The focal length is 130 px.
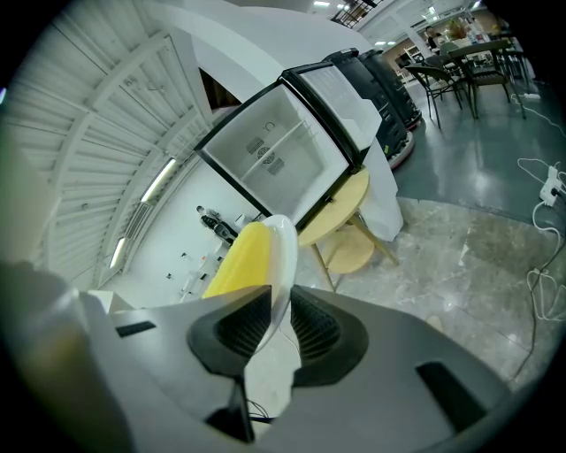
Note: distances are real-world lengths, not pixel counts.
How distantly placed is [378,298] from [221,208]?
3826 mm

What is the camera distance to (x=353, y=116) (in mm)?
430

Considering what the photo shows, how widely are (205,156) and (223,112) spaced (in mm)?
3370

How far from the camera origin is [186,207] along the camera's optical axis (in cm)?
338.2

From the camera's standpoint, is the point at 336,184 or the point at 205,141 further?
the point at 336,184

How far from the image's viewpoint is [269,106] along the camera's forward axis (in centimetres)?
45.2

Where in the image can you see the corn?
[236, 260]

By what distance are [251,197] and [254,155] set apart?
0.931 ft

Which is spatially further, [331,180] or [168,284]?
[168,284]

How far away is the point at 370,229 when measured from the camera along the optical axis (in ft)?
3.396

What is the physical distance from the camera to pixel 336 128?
42.2cm

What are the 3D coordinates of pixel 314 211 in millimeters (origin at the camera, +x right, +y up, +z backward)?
(128, 46, -525)

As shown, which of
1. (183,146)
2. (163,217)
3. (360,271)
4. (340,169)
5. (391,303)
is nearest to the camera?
(340,169)

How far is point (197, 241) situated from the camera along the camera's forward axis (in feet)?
11.795

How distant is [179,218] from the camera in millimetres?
3398

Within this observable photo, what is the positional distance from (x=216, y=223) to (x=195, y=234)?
2.533 ft

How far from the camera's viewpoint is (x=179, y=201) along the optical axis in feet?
10.849

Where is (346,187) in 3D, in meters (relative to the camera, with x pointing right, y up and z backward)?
(0.262, 0.149, -0.509)
